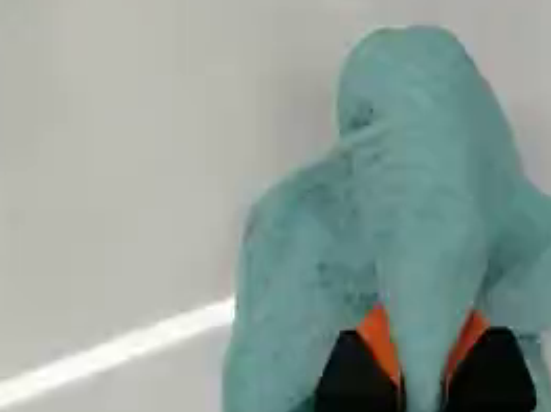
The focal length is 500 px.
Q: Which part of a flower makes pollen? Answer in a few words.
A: The anther, on the stamen
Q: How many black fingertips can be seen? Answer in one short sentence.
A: There are two black fingertips.
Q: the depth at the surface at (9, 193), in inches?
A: 13.1
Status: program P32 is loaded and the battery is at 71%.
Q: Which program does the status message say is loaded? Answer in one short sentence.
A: Program P32 is loaded.
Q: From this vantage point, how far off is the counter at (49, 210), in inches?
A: 12.8
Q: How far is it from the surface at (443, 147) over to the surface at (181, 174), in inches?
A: 7.6
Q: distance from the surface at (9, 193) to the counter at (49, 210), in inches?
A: 1.0
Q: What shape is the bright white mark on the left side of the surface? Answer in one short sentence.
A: It is a long, narrow, slanted band.
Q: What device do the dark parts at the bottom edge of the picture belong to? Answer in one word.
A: Gripper
